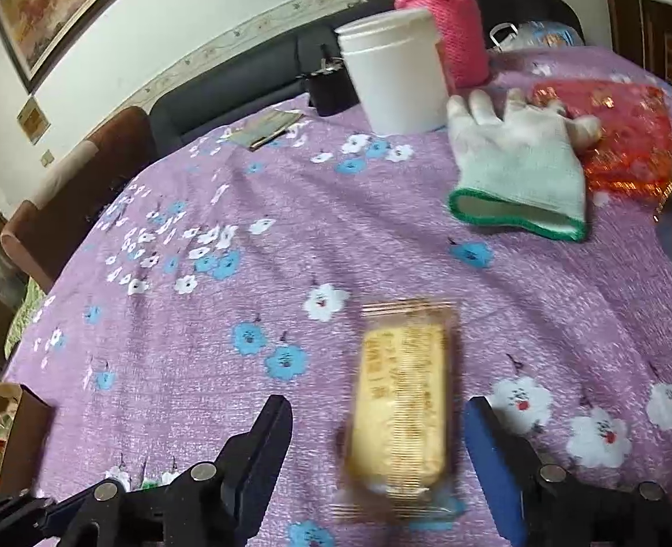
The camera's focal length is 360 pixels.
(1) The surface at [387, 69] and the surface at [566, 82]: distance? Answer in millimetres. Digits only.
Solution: 169
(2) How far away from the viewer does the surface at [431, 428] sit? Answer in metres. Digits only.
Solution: 0.109
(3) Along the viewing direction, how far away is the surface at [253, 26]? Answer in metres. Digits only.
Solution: 1.274
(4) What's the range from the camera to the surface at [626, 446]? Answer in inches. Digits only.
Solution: 3.1
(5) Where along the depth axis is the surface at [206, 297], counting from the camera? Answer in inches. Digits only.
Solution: 8.9
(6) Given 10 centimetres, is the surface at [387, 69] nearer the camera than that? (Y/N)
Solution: N
